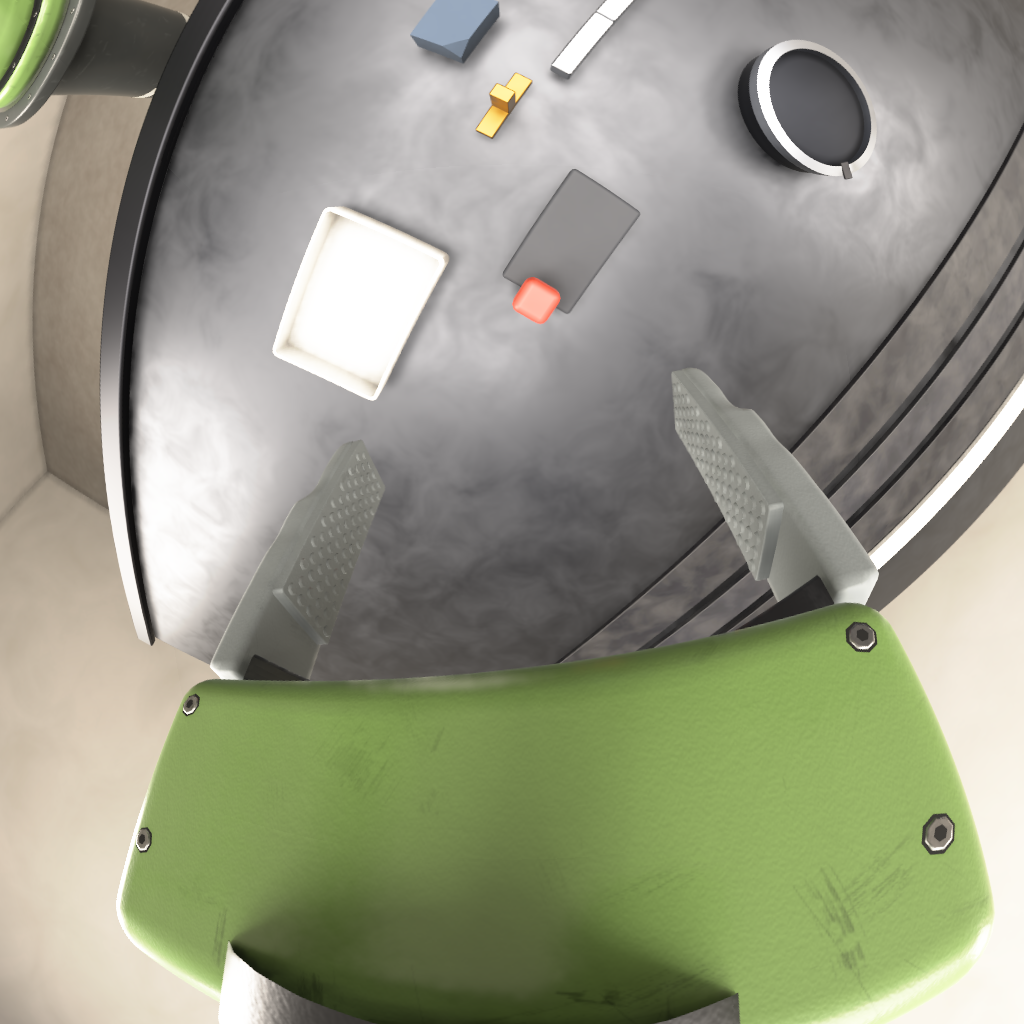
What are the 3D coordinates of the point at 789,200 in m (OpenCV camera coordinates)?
(0.224, -0.252, 0.245)

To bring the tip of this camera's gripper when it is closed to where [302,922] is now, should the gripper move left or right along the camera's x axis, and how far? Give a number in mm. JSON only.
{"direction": "left", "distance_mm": 23}

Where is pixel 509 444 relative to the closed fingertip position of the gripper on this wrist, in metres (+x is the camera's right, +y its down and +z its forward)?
(-0.004, -0.035, 0.257)

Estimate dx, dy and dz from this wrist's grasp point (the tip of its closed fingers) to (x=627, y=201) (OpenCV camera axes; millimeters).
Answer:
(84, -203, 120)

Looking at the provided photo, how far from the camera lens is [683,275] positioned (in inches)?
11.73

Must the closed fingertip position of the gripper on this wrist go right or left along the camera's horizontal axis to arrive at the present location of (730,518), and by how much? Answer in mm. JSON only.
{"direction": "right", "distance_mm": 52}

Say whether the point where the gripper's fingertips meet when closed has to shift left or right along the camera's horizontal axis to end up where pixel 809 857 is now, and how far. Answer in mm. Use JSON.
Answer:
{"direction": "right", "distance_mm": 24}

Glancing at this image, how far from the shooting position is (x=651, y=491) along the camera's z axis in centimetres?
43.3

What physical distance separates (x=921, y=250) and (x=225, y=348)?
2.220 ft

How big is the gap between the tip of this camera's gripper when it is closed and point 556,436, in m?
0.258

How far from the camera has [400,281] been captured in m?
0.303

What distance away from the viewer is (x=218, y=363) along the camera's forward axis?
1.116 feet

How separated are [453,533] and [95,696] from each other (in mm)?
1776

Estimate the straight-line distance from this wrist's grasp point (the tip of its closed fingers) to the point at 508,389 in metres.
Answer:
0.236

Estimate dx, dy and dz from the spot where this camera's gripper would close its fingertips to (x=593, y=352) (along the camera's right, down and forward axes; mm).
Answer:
(65, -105, 200)

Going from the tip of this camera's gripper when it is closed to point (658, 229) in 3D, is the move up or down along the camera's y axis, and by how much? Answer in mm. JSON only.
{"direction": "up", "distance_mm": 188}

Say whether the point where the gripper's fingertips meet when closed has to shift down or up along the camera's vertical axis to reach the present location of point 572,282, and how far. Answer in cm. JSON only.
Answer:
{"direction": "up", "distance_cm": 14.4}

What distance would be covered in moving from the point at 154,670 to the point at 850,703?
2.029 metres

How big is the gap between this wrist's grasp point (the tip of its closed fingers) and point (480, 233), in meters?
0.230

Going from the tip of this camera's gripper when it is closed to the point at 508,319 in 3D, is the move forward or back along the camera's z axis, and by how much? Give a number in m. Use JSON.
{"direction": "forward", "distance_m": 0.184}
